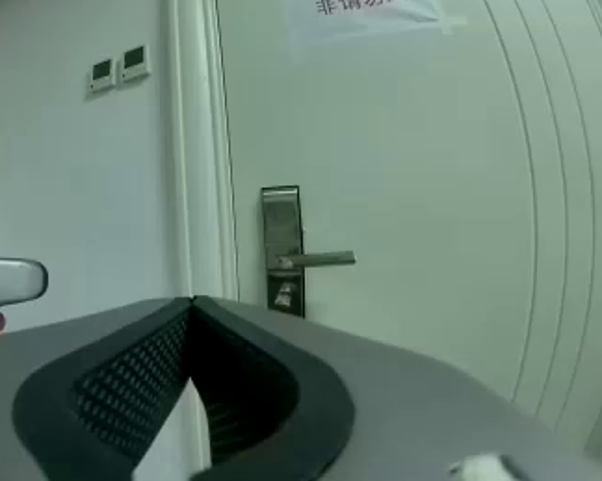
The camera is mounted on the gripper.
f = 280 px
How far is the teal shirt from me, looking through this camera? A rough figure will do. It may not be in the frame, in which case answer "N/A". N/A
Need depth of the lock plate from the camera. A rough figure will do. It may not be in the frame, in which case answer "N/A". 0.53 metres.
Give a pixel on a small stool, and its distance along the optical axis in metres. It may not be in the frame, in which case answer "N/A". N/A
